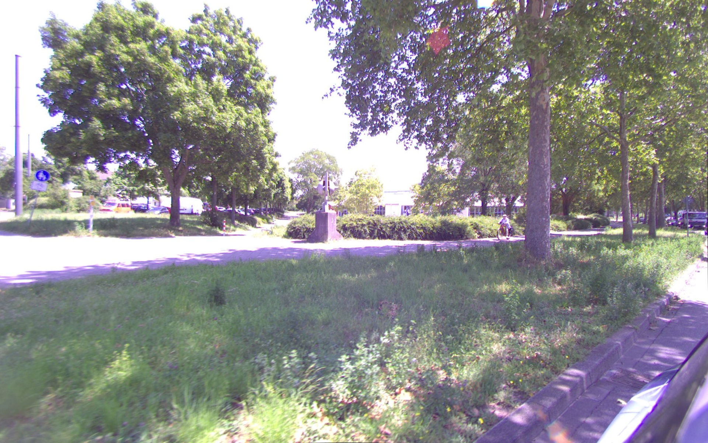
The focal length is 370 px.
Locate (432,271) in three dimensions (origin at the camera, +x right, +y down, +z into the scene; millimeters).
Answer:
(2014, 1267, 8828)

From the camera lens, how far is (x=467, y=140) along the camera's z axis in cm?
1698

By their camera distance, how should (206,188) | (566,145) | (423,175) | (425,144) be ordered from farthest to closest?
1. (206,188)
2. (423,175)
3. (566,145)
4. (425,144)

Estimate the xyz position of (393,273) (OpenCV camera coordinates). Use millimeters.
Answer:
(1028, 1248, 8499)

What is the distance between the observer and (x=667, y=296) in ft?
21.7

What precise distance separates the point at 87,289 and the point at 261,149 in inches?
601

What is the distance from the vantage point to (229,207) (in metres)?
46.4

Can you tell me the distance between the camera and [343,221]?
771 inches

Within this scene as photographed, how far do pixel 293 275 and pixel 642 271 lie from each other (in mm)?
7033

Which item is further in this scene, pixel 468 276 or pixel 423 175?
pixel 423 175

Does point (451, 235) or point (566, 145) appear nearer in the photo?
point (566, 145)

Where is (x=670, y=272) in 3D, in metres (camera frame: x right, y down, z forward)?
(6.87, 1.13, 7.82)

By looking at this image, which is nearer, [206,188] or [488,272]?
[488,272]

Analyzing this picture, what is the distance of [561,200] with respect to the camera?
56.2 metres

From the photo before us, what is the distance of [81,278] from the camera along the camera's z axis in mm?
7428

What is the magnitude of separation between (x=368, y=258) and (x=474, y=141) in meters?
9.09

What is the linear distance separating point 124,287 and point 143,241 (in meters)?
9.70

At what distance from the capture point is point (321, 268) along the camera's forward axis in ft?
31.2

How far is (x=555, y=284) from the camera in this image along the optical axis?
23.8 feet

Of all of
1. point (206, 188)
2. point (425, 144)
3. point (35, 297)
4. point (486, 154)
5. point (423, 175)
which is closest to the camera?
point (35, 297)

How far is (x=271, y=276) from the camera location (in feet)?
26.1

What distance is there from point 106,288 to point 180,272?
5.42ft

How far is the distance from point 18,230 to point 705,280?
25.7m
